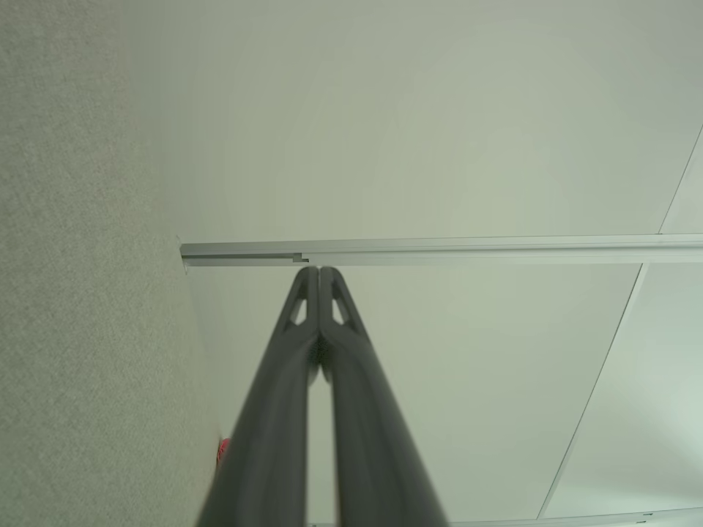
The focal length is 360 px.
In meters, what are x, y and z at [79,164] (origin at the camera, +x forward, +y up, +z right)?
(0.216, 0.064, -0.176)

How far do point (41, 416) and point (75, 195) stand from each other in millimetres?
131

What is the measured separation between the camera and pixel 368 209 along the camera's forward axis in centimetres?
69.7

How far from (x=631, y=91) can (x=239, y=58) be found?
2.251 ft

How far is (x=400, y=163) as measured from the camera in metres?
0.66

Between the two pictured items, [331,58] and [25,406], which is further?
[331,58]

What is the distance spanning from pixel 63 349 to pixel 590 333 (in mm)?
1027

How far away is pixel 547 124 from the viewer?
65.4 centimetres

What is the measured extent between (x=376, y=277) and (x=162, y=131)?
499 millimetres

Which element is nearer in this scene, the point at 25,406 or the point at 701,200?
the point at 25,406

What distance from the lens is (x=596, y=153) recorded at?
68.5cm

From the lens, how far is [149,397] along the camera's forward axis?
314 mm

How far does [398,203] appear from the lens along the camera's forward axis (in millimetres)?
696

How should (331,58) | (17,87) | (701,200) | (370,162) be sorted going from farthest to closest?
(701,200)
(370,162)
(331,58)
(17,87)

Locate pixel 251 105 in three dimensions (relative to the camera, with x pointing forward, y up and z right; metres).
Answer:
(0.597, 0.273, -0.170)

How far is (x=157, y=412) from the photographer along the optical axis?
0.33 metres

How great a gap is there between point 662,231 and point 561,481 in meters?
0.79

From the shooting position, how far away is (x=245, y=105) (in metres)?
0.60

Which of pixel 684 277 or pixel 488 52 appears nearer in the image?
pixel 488 52

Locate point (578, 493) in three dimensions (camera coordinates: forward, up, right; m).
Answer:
(1.121, -0.704, 0.692)

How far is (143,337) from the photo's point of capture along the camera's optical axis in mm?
308

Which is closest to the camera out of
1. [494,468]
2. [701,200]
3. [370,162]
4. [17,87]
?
[17,87]

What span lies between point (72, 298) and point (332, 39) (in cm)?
54.4
